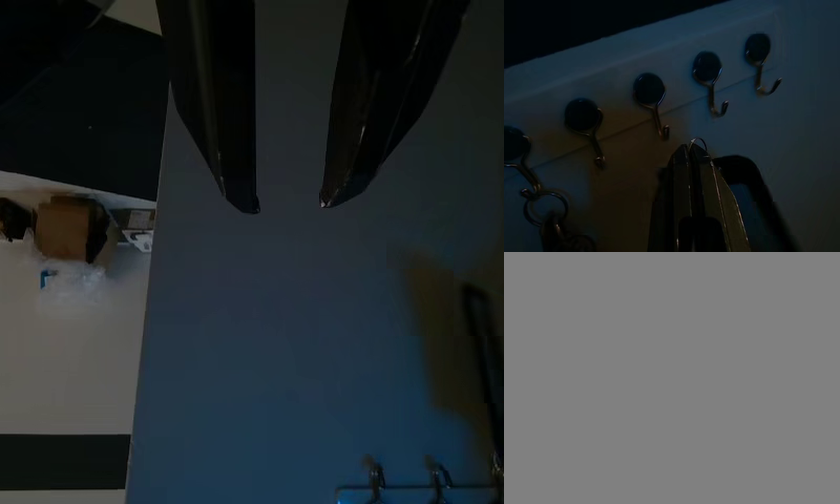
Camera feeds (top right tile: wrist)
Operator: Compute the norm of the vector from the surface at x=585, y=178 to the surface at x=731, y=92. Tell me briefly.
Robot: Looks like 10.4 centimeters.
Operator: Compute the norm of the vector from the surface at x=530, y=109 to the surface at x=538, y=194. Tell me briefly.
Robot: Looks like 4.5 centimeters.
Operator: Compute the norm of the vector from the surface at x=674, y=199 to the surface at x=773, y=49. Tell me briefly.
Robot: Looks like 12.8 centimeters.
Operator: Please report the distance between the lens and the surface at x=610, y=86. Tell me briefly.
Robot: Looks like 11.4 centimeters.
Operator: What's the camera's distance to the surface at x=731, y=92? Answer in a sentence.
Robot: It's 13.9 centimeters away.
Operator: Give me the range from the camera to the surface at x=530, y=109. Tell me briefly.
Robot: About 10.1 centimeters.
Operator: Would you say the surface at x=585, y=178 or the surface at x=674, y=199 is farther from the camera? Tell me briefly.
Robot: The surface at x=585, y=178, by depth.
